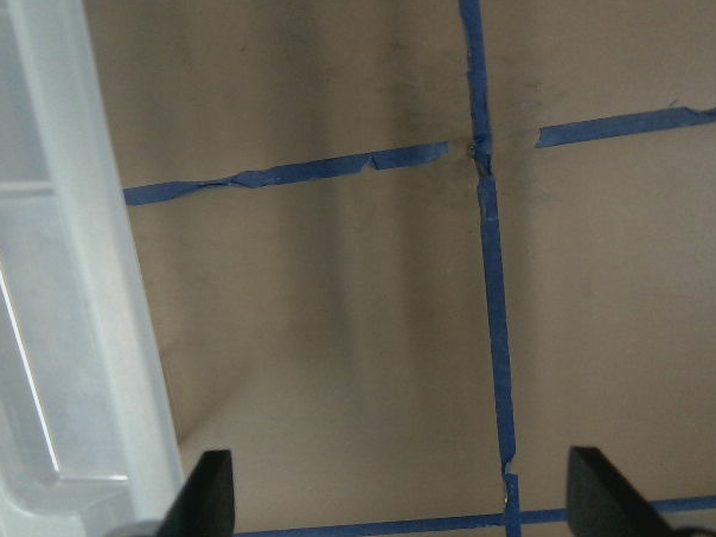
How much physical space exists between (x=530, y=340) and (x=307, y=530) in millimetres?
195

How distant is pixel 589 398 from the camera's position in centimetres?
32.4

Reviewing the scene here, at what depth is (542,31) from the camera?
26.4cm

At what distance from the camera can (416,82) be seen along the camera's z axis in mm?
276

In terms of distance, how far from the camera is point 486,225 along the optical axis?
11.65 inches

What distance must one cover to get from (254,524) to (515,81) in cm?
31.9

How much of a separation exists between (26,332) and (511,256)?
0.281m

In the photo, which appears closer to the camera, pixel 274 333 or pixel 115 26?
pixel 115 26

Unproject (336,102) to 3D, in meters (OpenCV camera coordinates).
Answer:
(-0.011, -0.086, 0.281)

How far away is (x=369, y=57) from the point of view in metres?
0.273

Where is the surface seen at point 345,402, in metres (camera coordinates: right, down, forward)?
(-0.008, 0.082, 0.336)

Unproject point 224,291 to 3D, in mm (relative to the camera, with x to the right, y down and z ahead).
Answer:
(-77, 13, 318)

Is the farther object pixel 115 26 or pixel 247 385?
pixel 247 385

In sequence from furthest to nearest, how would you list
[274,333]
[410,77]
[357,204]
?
[274,333], [357,204], [410,77]

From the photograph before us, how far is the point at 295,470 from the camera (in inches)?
13.90

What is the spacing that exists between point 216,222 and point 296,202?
47mm

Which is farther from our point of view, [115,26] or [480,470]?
[480,470]

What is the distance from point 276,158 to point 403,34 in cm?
9.0

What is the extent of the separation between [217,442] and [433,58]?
26.3 centimetres

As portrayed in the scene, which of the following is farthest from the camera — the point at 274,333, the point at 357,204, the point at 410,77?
the point at 274,333

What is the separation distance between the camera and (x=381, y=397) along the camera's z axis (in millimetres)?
333

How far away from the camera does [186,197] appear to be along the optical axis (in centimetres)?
30.3

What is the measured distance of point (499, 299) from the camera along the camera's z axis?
308 millimetres
